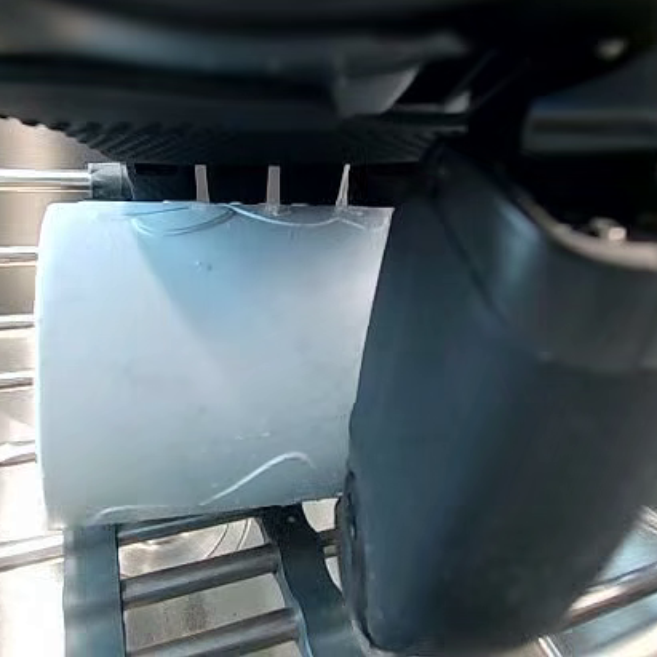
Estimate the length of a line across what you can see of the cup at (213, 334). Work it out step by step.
Real size: about 5.4 cm
Endpoints: (213, 205), (213, 513)
Apparent size = 513 - 205 = 308 px
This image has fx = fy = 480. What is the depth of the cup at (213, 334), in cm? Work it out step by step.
Depth = focal length * real size / apparent size = 480 * 5.4 / 308 = 8.4 cm
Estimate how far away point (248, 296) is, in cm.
7.9
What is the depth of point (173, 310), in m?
0.08
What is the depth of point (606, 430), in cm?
4.7
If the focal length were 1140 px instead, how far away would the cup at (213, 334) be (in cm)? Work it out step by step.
Depth = focal length * real size / apparent size = 1140 * 5.4 / 308 = 20.0 cm
